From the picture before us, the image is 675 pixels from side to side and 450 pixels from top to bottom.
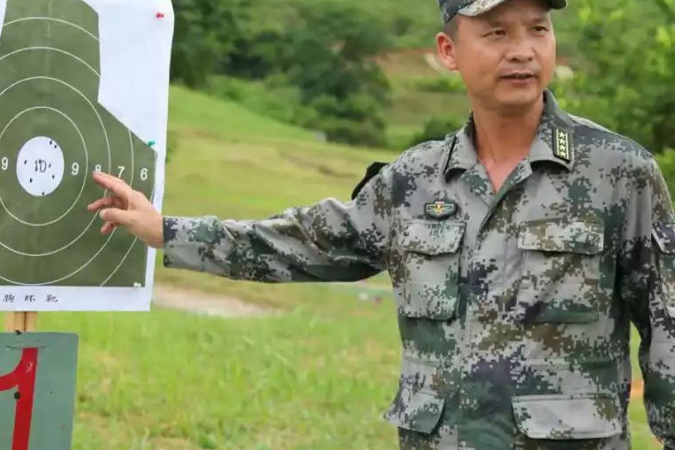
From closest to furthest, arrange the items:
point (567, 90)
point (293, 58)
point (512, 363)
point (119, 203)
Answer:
1. point (512, 363)
2. point (119, 203)
3. point (567, 90)
4. point (293, 58)

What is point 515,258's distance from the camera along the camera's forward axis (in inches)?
67.3

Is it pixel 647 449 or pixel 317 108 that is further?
pixel 317 108

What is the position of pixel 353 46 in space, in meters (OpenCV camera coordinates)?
(0.23, -2.56, 16.36)

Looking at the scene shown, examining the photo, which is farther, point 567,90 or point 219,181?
point 567,90

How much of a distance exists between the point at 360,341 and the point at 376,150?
8300 millimetres

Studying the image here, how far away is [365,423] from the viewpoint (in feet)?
15.1

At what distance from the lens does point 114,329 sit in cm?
543

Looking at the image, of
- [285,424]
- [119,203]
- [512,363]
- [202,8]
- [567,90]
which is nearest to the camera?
[512,363]

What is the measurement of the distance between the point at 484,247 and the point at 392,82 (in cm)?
1508

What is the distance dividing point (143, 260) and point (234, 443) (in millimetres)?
1874

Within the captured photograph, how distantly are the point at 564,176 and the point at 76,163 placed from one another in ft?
3.29

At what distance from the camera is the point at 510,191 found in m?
1.73

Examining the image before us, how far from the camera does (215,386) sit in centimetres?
479

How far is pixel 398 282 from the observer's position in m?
1.85

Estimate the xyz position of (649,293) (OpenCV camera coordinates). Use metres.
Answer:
(0.46, 0.10, 1.71)

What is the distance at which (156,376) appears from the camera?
4.77 meters

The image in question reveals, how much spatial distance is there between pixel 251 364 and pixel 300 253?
3358 millimetres

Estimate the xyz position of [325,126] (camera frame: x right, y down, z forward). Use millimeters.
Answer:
(-145, -1195, 13840)

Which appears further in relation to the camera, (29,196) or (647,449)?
(647,449)

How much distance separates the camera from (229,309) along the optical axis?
728 centimetres

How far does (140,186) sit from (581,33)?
10.9 meters

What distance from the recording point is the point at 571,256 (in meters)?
1.69
